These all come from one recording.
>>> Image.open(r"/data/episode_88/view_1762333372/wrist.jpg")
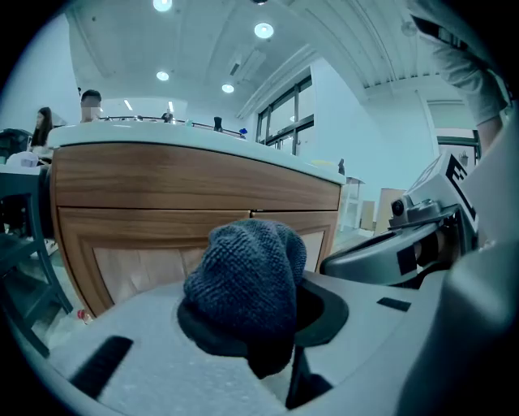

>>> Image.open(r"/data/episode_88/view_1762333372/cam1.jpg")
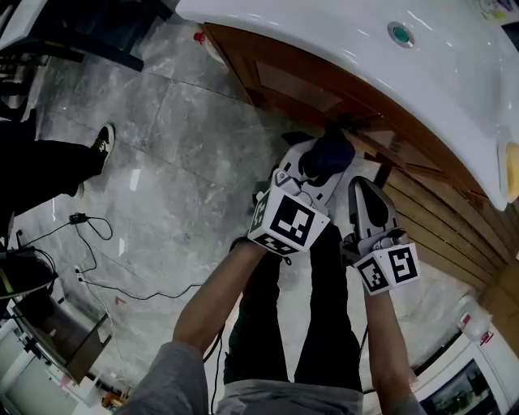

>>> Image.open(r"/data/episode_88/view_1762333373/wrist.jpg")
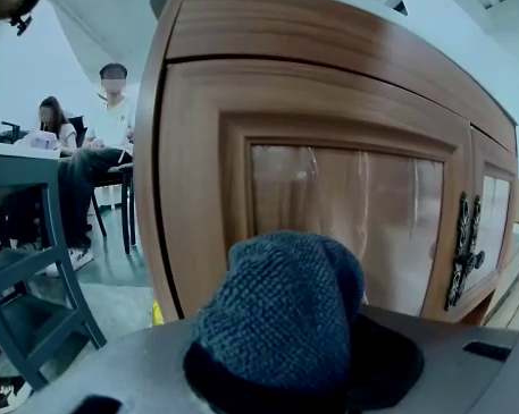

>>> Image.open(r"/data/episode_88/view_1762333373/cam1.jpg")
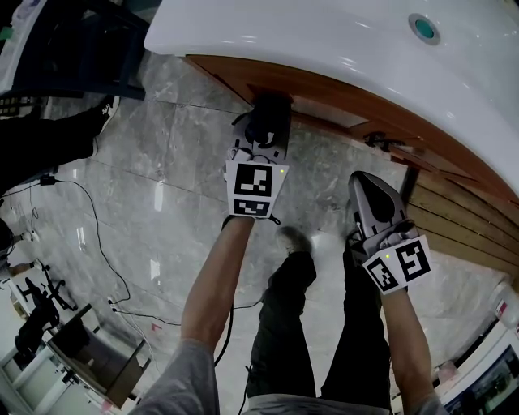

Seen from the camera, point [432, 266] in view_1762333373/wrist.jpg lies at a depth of eleven centimetres.
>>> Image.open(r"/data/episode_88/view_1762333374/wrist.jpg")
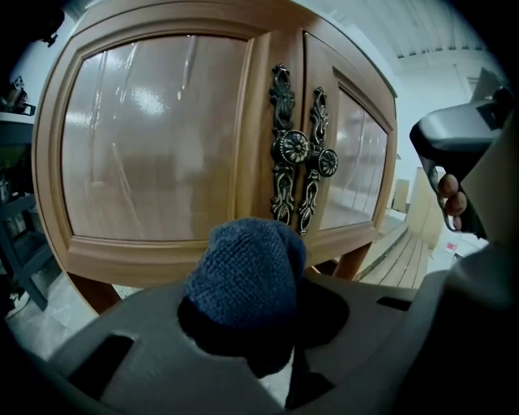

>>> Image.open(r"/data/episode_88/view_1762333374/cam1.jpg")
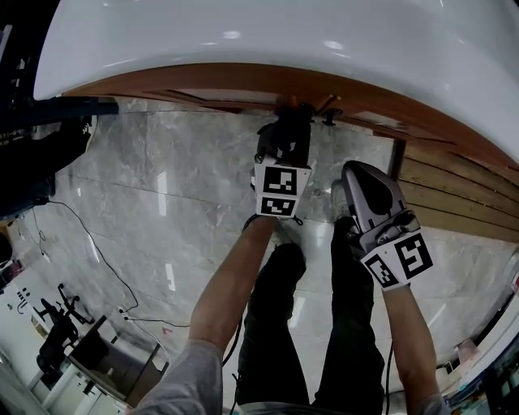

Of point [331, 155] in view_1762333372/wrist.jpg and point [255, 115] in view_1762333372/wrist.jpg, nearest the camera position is point [331, 155] in view_1762333372/wrist.jpg.
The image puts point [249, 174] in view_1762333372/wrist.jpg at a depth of seventeen centimetres.
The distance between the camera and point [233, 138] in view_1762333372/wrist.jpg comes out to fifteen centimetres.
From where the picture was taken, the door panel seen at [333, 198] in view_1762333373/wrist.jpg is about ten centimetres away.
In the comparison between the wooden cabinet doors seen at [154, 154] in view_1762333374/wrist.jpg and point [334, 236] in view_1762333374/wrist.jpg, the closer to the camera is the wooden cabinet doors seen at [154, 154] in view_1762333374/wrist.jpg.
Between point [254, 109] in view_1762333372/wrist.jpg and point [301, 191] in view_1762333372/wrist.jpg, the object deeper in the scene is point [254, 109] in view_1762333372/wrist.jpg.
